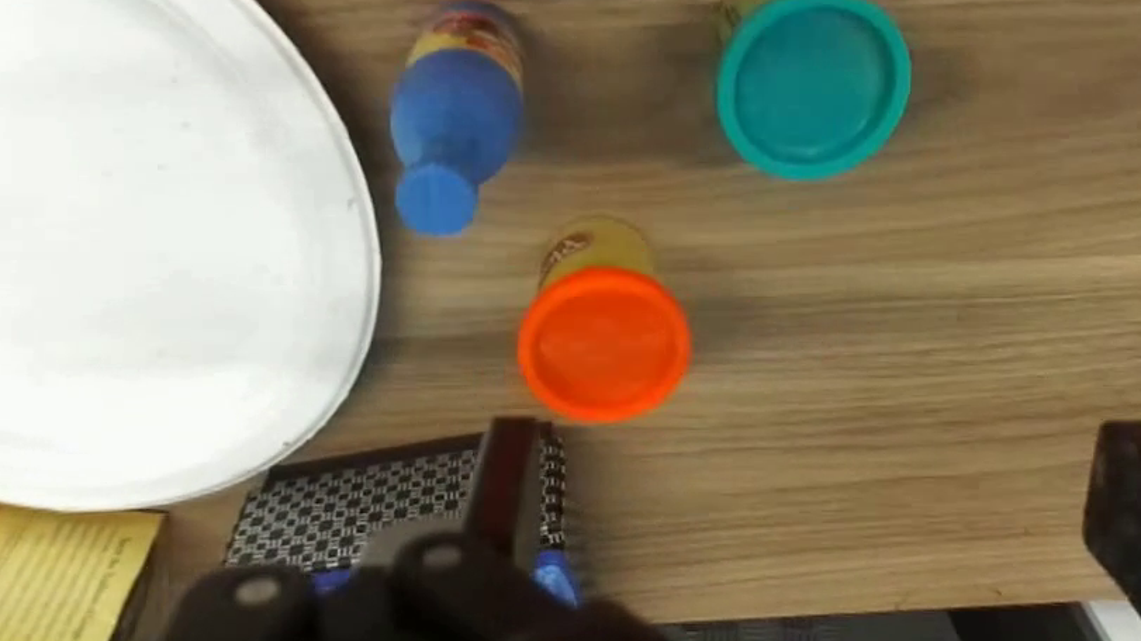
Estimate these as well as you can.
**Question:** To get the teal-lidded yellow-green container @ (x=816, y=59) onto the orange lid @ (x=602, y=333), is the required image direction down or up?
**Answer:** down

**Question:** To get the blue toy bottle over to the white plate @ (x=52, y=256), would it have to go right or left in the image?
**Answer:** left

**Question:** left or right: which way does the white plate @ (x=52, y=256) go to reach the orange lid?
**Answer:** right

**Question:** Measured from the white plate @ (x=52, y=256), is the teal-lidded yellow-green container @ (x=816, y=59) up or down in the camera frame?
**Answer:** up

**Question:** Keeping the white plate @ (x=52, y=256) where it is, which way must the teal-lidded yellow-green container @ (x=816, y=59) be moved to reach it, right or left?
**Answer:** left

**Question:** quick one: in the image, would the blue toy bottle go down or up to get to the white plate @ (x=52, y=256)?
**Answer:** down

